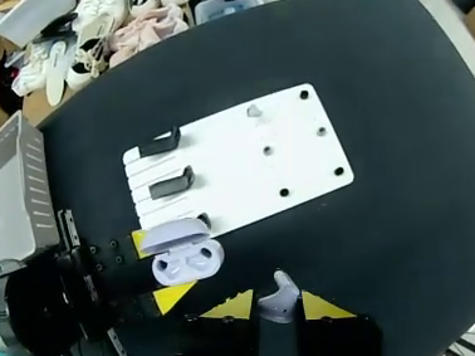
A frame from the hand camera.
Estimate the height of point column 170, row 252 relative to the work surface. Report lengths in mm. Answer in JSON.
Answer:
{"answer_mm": 182}
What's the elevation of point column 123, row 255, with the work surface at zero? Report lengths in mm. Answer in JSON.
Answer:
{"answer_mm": 177}
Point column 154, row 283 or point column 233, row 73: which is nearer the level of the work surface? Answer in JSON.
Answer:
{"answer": "point column 233, row 73"}
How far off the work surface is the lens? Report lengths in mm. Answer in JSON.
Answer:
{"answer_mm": 354}
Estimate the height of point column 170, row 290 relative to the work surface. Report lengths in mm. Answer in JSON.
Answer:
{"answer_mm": 173}
